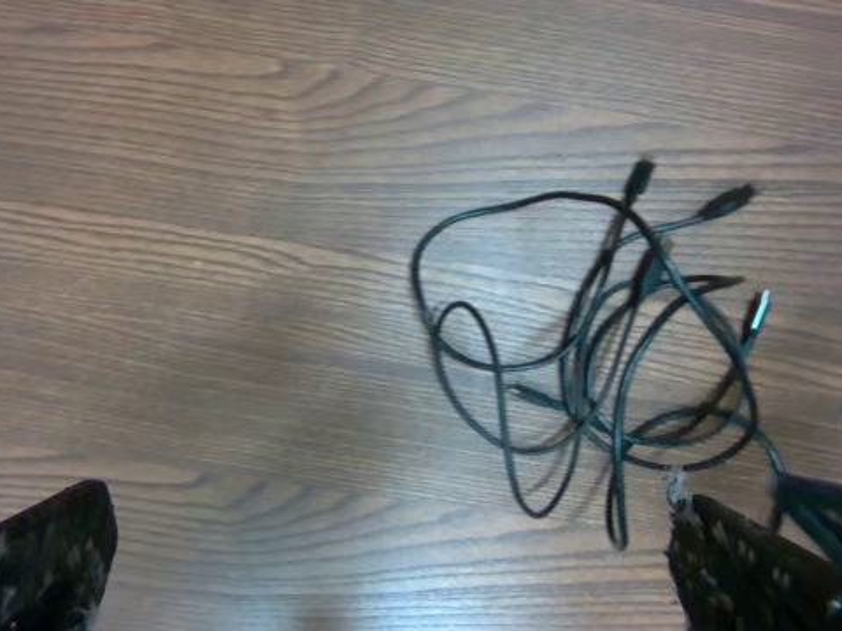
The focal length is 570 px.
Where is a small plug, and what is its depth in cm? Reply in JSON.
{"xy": [737, 195], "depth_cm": 39.6}
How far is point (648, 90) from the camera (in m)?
0.395
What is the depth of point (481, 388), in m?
0.390
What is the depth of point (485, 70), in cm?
39.2
